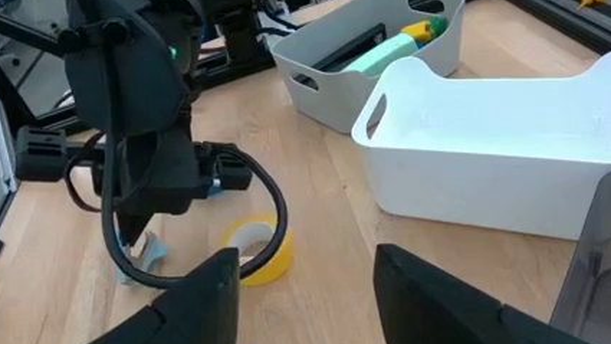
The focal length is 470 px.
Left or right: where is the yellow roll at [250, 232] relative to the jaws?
left
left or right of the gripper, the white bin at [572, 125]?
right
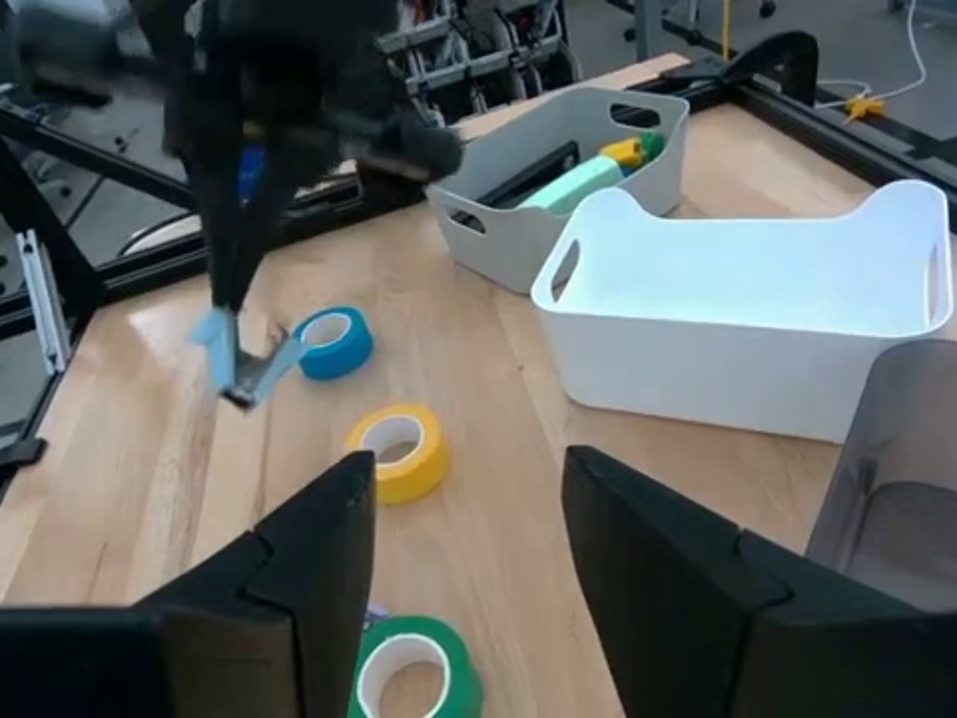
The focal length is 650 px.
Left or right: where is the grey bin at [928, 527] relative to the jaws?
right
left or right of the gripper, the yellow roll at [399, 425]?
left
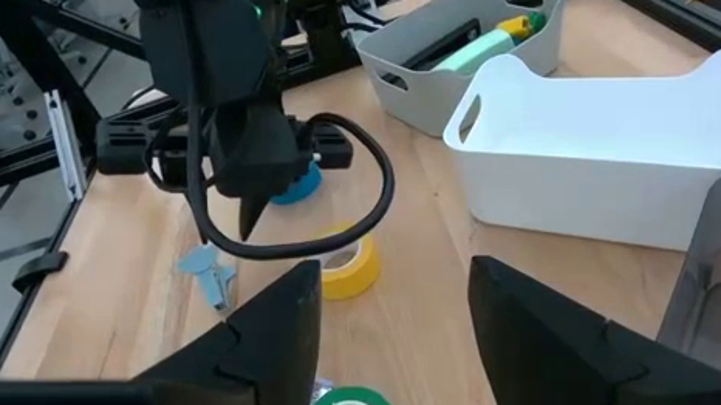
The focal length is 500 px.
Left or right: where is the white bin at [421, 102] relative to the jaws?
right
